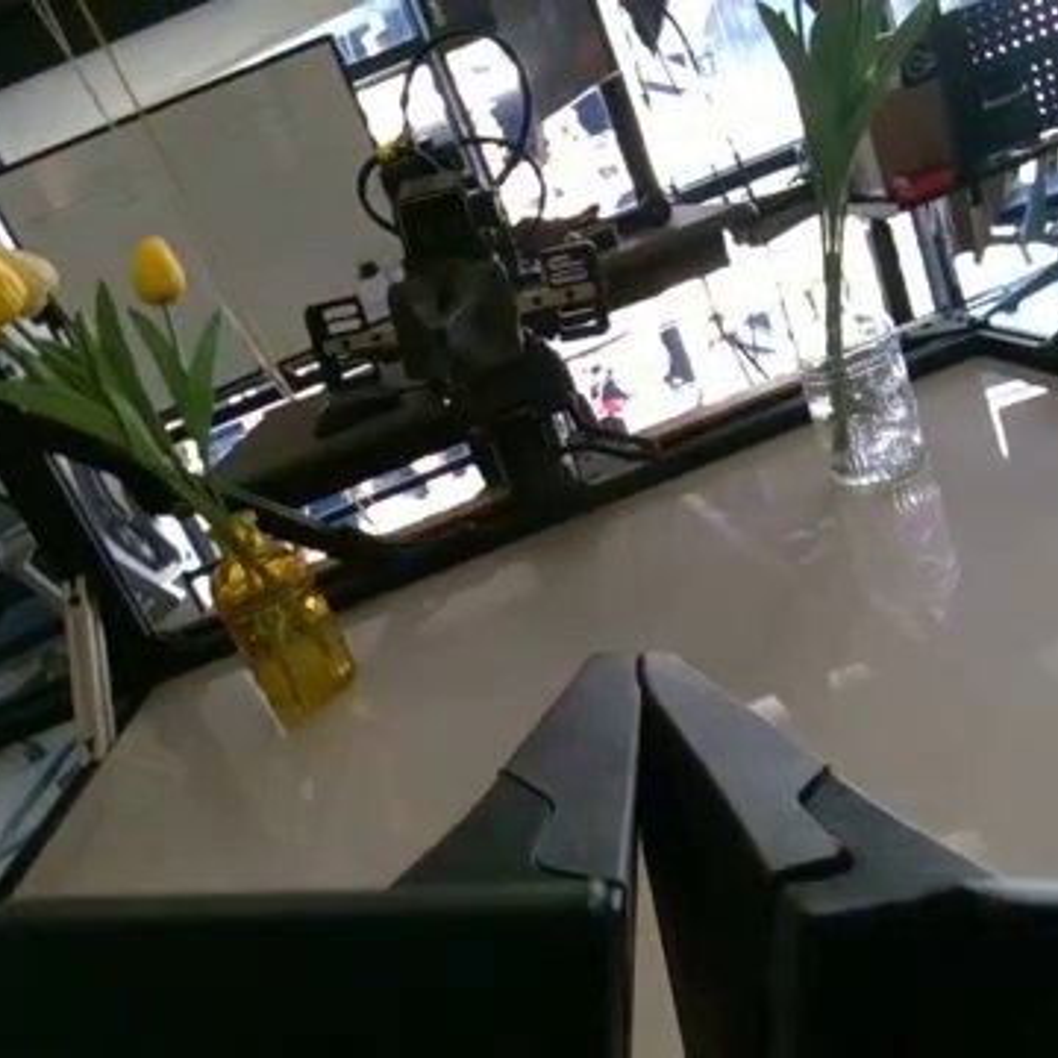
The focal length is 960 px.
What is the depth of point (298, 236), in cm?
322.1
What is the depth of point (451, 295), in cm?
56.0
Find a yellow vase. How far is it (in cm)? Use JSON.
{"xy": [268, 601], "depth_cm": 59.5}
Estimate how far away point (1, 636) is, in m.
0.855
